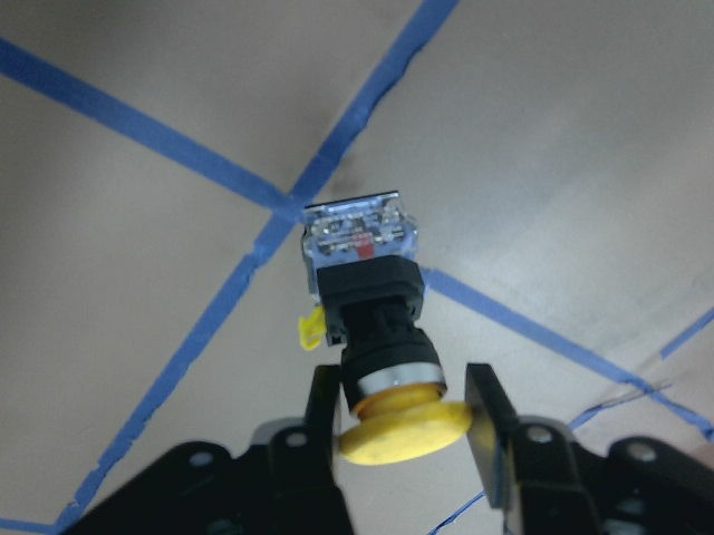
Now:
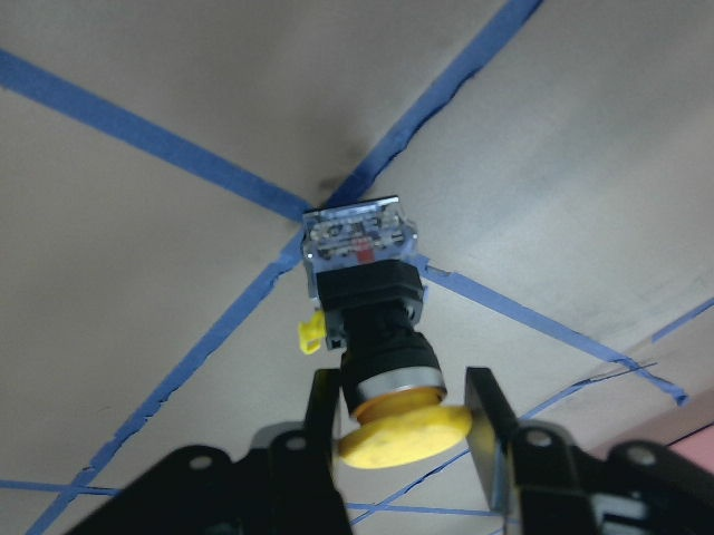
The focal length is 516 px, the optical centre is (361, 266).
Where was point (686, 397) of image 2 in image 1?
[712, 431]
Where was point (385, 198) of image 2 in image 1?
moved
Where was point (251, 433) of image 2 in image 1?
hidden
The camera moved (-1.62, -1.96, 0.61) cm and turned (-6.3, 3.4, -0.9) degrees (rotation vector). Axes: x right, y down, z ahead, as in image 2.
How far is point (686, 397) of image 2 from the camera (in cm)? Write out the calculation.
Same point in image 1: (712, 431)
Lens distortion: small
Without the rotation = (712, 431) rotated by (6.3, -3.4, 0.9) degrees = (658, 370)
Disparity in x = 658 − 686 = -28 px
Pixels from centre = 658 − 361 = 297 px
Depth = (focal length × move right − pixels from centre × move ahead) / disparity = (516 × (-1.62) − 297 × 0.61) / (-28) = (-835.92 − 181.17) / (-28) = -1017.09 / (-28) = 36.3 cm
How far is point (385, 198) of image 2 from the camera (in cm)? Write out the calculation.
Same point in image 1: it moved, so can't triangulate
Estimated depth ≈ 17.0 cm
